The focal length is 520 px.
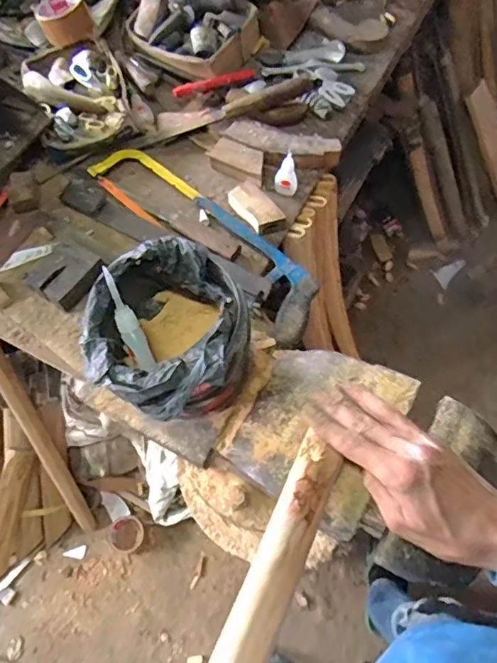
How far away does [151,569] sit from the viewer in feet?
4.176

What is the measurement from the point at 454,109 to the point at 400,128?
0.197m

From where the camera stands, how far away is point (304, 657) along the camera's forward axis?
1218 millimetres

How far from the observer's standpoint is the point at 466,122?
4.877 feet

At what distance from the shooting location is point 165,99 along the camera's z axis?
0.926 m

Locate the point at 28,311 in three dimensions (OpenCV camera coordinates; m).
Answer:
(-0.319, -0.028, 0.751)

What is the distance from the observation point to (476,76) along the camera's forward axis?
1.426 meters

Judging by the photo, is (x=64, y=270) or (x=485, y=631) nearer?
(x=485, y=631)

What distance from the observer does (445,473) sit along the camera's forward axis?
0.361 meters

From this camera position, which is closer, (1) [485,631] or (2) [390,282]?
(1) [485,631]

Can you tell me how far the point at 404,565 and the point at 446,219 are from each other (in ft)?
4.540

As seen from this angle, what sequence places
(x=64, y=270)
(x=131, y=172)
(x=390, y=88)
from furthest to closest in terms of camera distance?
(x=390, y=88) → (x=131, y=172) → (x=64, y=270)

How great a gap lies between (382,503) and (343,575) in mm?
985

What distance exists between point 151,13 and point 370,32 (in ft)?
1.303

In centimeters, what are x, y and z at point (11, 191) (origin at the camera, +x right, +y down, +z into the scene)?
(-36.2, -21.3, 79.0)

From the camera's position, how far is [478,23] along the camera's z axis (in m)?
1.335

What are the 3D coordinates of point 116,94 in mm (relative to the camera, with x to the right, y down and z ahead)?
(-225, -404, 886)

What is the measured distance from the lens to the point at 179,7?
35.57 inches

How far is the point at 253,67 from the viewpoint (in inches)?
37.19

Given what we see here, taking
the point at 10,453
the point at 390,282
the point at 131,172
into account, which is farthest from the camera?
the point at 390,282

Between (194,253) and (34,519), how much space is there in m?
1.077

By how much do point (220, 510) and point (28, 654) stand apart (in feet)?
3.109

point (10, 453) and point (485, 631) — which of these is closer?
point (485, 631)
